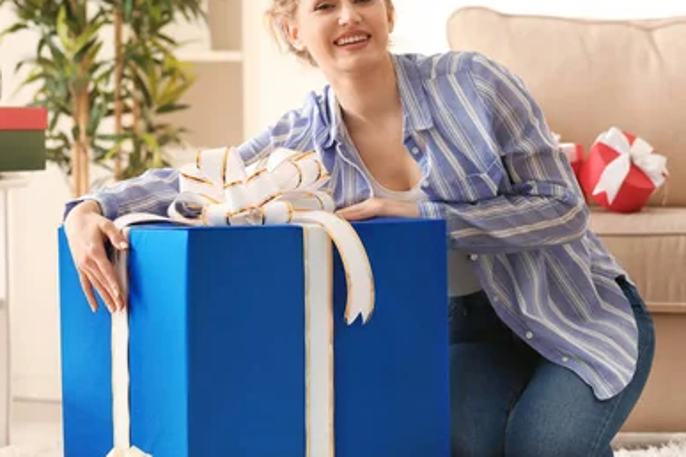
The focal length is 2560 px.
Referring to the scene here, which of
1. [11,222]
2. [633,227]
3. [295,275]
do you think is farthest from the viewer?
[11,222]

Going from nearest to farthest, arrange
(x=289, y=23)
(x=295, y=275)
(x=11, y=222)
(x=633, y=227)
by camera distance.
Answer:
(x=295, y=275) → (x=289, y=23) → (x=633, y=227) → (x=11, y=222)

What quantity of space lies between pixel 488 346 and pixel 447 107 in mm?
460

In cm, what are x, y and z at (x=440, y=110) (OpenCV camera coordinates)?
(16, -19, 410)

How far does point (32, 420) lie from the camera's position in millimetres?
6034

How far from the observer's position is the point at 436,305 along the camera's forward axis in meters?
3.76

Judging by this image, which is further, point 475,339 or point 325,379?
point 475,339

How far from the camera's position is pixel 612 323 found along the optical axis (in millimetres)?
4172

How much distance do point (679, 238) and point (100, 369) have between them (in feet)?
5.24

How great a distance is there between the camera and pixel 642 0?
287 inches

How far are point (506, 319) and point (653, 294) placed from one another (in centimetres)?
95

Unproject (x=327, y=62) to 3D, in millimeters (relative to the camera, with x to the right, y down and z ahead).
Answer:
(-26, -267, 4128)

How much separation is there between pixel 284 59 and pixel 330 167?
3560 mm

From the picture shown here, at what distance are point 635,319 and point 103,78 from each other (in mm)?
2655

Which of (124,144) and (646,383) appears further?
(124,144)

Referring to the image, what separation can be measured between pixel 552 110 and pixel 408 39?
6.16ft

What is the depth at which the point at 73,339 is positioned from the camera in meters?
3.88

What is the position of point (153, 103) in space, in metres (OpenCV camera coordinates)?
(-0.51, -0.33, 6.83)

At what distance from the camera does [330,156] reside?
13.6 ft

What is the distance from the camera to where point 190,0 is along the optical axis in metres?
6.77

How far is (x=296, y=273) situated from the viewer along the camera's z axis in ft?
11.8

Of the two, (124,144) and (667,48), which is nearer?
(667,48)

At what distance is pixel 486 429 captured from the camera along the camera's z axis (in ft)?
13.5
